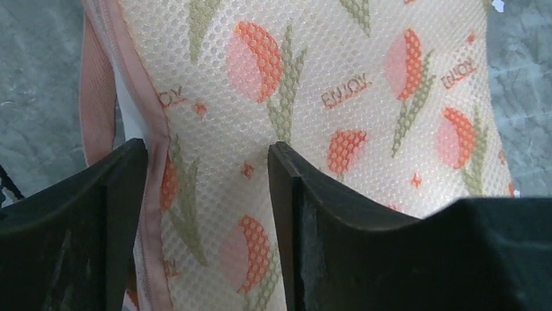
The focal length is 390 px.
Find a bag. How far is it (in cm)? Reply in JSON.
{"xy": [286, 5], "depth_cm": 13.8}
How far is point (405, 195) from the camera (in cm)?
16.8
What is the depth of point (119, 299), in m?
0.11
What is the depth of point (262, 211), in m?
0.15
